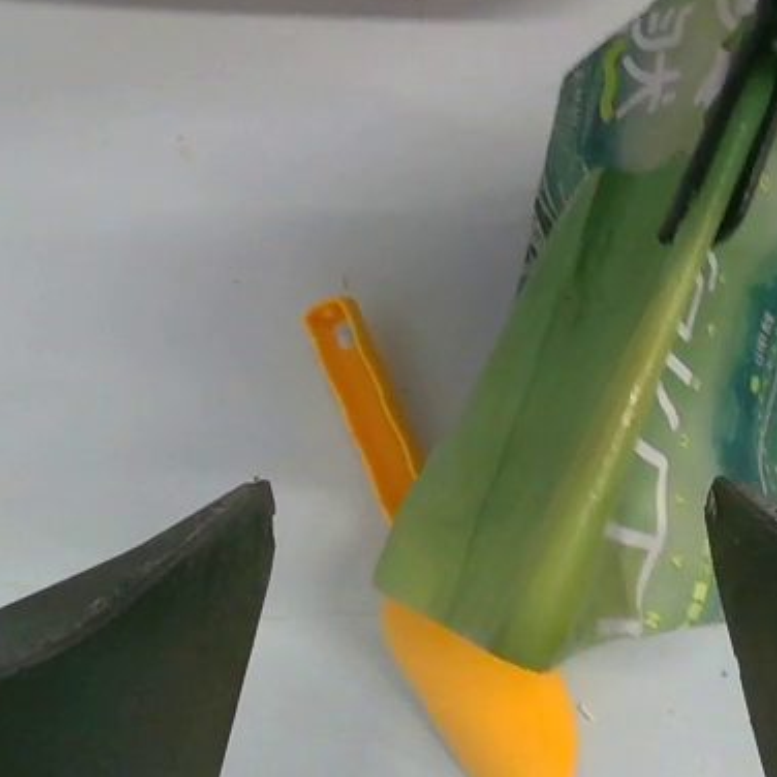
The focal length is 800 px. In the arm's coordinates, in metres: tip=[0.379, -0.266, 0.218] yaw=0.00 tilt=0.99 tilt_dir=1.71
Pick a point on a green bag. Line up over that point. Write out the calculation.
Green bag: pixel (651, 368)
Where the gripper would land: (526, 440)
Error right in the picture ~ 0.028 m
Error up in the picture ~ 0.014 m
Picture right, in the arm's axes = (cos(yaw), sin(yaw)) = (cos(0.00), sin(0.00)) = (1.000, 0.000)
Picture up, in the arm's axes = (-sin(yaw), cos(yaw)) = (0.000, 1.000)
Move = error right * picture right + error up * picture up = 0.028 * (1.000, 0.000) + 0.014 * (0.000, 1.000) = (0.028, 0.014) m
Target = tip + move = (0.379, -0.266) + (0.028, 0.014) = (0.407, -0.252) m
Length of the move = sqrt(0.028**2 + 0.014**2) = 0.031 m
Already lined up (within 0.02 m)? 0.031 >= 0.02, so no
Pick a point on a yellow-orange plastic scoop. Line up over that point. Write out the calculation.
Yellow-orange plastic scoop: pixel (505, 720)
Where the gripper would land: (526, 440)
Error right in the picture ~ -0.038 m
Error up in the picture ~ -0.117 m
Picture right, in the arm's axes = (cos(yaw), sin(yaw)) = (cos(0.00), sin(0.00)) = (1.000, 0.000)
Picture up, in the arm's axes = (-sin(yaw), cos(yaw)) = (0.000, 1.000)
Move = error right * picture right + error up * picture up = -0.038 * (1.000, 0.000) + (-0.117) * (0.000, 1.000) = (-0.038, -0.117) m
Target = tip + move = (0.379, -0.266) + (-0.038, -0.117) = (0.341, -0.383) m
Length of the move = sqrt((-0.038)**2 + (-0.117)**2) = 0.123 m
Already lined up (within 0.02 m)? 0.123 >= 0.02, so no
